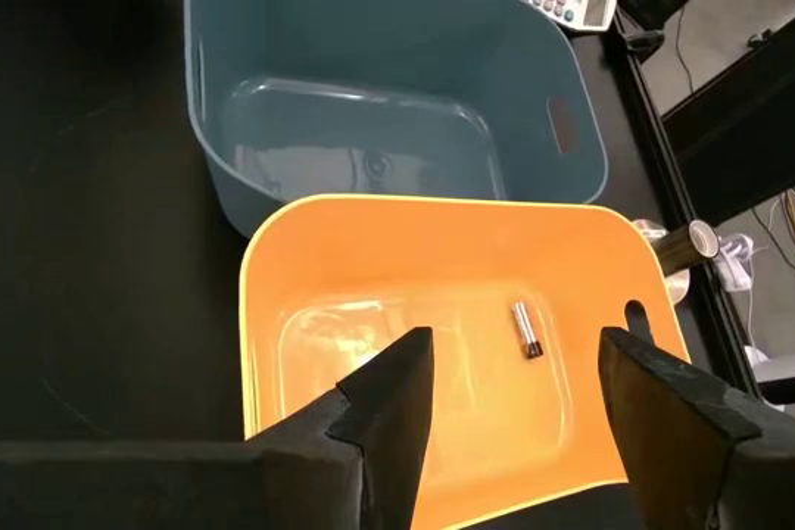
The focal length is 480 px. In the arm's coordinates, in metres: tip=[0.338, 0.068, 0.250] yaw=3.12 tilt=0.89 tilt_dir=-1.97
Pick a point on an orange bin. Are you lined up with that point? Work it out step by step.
Orange bin: pixel (368, 265)
Where the gripper would land, going straight down: (320, 443)
Error right in the picture ≈ 0.013 m
Error up in the picture ≈ 0.119 m
Picture right, in the arm's axes = (cos(yaw), sin(yaw)) = (cos(3.12), sin(3.12)) = (-1.000, 0.022)
Picture up, in the arm's axes = (-sin(yaw), cos(yaw)) = (-0.022, -1.000)
Move = error right · picture right + error up · picture up = 0.013 · (-1.000, 0.022) + 0.119 · (-0.022, -1.000) = (-0.016, -0.119) m
Goal = tip + move = (0.338, 0.068) + (-0.016, -0.119) = (0.322, -0.051) m
Distance to move = √((-0.016)² + (-0.119)²) = 0.120 m
Lined up (within 0.02 m)? 0.120 ≥ 0.02, so no
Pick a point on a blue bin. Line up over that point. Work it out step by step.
Blue bin: pixel (365, 96)
Where the gripper would land, going straight down: (320, 443)
Error right in the picture ≈ -0.001 m
Error up in the picture ≈ 0.295 m
Picture right, in the arm's axes = (cos(yaw), sin(yaw)) = (cos(3.12), sin(3.12)) = (-1.000, 0.022)
Picture up, in the arm's axes = (-sin(yaw), cos(yaw)) = (-0.022, -1.000)
Move = error right · picture right + error up · picture up = -0.001 · (-1.000, 0.022) + 0.295 · (-0.022, -1.000) = (-0.005, -0.295) m
Goal = tip + move = (0.338, 0.068) + (-0.005, -0.295) = (0.333, -0.227) m
Distance to move = √((-0.005)² + (-0.295)²) = 0.295 m
Lined up before the move (within 0.02 m)? 0.295 ≥ 0.02, so no
